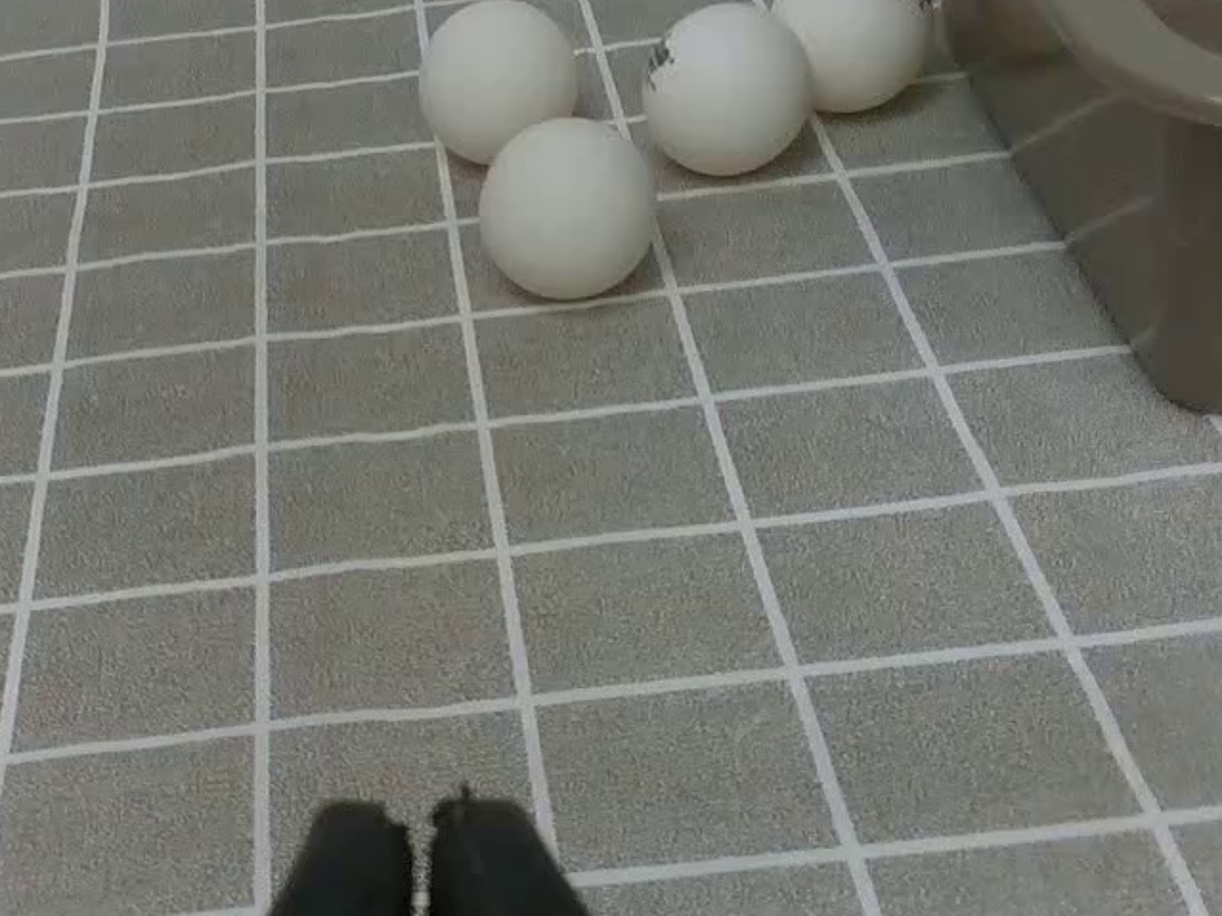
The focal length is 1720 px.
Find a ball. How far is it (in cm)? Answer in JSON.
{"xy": [565, 215], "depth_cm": 37.8}
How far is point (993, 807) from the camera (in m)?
0.280
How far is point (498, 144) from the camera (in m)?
0.432
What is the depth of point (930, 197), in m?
0.408
